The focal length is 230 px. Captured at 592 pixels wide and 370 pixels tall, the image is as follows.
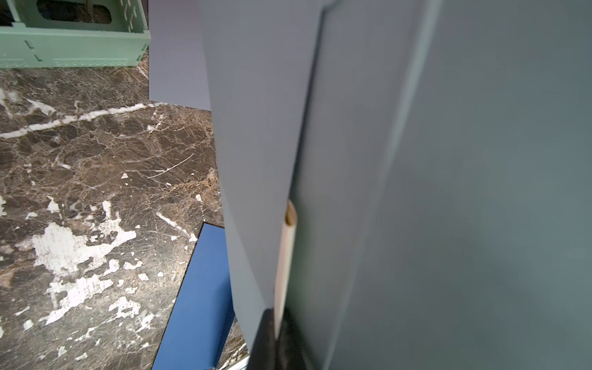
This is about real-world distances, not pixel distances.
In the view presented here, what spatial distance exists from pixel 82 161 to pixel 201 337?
11.54 inches

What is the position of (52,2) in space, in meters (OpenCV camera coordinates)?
(-0.233, -0.164, 0.205)

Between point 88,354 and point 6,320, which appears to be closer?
point 6,320

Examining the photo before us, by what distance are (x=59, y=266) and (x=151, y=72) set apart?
0.231m

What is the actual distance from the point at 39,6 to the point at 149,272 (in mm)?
287

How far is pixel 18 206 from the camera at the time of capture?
0.206 meters

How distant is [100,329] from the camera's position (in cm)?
26.4

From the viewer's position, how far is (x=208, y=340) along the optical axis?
0.366 meters

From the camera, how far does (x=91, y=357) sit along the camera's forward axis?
0.859 feet

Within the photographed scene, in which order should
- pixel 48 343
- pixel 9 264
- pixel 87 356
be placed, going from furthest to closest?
pixel 87 356
pixel 48 343
pixel 9 264

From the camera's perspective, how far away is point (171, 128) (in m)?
0.293

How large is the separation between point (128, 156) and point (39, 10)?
142mm

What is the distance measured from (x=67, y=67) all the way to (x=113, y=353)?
32.4cm

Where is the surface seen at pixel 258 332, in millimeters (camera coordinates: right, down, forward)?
(-13, 47, 78)

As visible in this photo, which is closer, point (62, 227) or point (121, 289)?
point (62, 227)

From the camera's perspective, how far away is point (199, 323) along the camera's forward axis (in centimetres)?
35.3

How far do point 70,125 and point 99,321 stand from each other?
0.719 feet

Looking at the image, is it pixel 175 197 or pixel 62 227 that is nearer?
pixel 62 227

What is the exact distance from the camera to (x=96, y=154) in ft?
0.798

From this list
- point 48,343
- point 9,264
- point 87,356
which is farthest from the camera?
point 87,356

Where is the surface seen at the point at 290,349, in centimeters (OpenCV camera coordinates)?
(-0.2, 4.7, 7.1)

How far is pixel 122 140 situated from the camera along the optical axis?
0.848ft

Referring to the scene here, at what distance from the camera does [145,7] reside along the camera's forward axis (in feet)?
0.847
